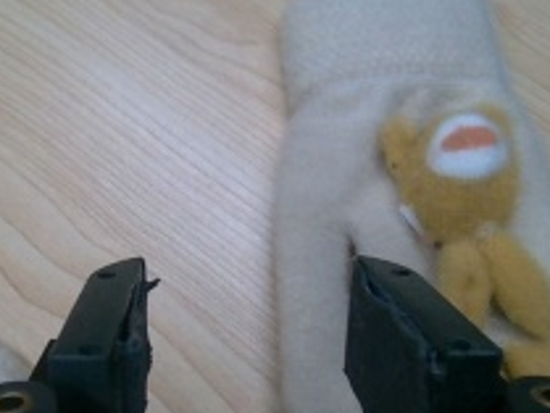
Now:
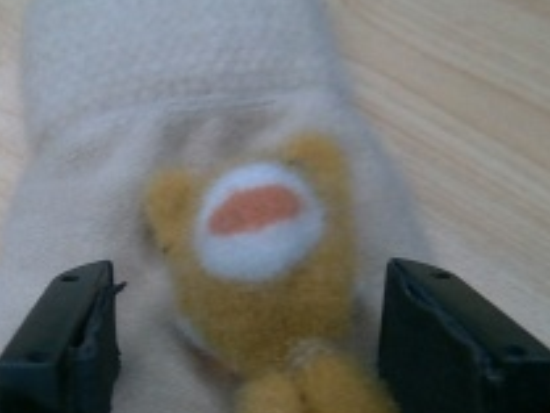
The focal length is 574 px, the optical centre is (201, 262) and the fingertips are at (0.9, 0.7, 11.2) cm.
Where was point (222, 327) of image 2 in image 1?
[444, 207]
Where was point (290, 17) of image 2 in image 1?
[474, 30]
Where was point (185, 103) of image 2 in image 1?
[406, 79]
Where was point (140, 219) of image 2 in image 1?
[377, 145]
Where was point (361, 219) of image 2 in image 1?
[520, 161]
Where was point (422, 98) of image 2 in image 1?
out of view
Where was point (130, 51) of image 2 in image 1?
[370, 42]
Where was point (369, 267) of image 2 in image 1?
[524, 190]
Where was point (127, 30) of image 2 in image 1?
[367, 28]
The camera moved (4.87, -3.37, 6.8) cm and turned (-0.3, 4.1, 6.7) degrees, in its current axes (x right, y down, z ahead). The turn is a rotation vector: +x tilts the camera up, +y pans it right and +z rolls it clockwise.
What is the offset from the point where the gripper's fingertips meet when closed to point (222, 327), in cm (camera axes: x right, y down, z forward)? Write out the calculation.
Same point in image 1: (444, 207)
Lens distortion: small
Corrected for the turn = (444, 207) rotated by (0.3, -4.1, -6.7) degrees = (389, 181)
Shift in x = 389 − 222 = 167 px
Pixels from centre = 389 − 201 = 188 px
Depth = (focal length × move right − pixels from centre × move ahead) / shift = (574 × 4.87 − 188 × 6.8) / 167 = (2795.38 − 1278.4) / 167 = 1516.98 / 167 = 9.1 cm
Right of the camera = (x − centre x) × depth / focal length = (222 − 201) × 9.1 / 574 = 0.3 cm
Down from the camera = (y − centre y) × depth / focal length = (327 − 262) × 9.1 / 574 = 1.0 cm
From the fingertips = (right, down, depth) − fingertips = (0.3, 1.0, 9.1) − (0.9, 0.7, 11.2) = (-0.6, 0.3, -2.1) cm
Between the fingers? yes
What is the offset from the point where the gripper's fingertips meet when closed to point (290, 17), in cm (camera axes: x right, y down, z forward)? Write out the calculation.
Same point in image 1: (474, 30)
Lens distortion: small
Corrected for the turn = (474, 30) rotated by (0.3, -4.1, -6.7) degrees = (398, 6)
Shift in x = 398 − 290 = 108 px
Pixels from centre = 398 − 201 = 197 px
Depth = (focal length × move right − pixels from centre × move ahead) / shift = (574 × 4.87 − 197 × 6.8) / 108 = (2795.38 − 1339.6) / 108 = 1455.78 / 108 = 13.5 cm
Right of the camera = (x − centre x) × depth / focal length = (290 − 201) × 13.5 / 574 = 2.1 cm
Down from the camera = (y − centre y) × depth / focal length = (17 − 262) × 13.5 / 574 = -5.8 cm
From the fingertips = (right, down, depth) − fingertips = (2.1, -5.8, 13.5) − (0.9, 0.7, 11.2) = (1.2, -6.5, 2.3) cm
Between the fingers? no
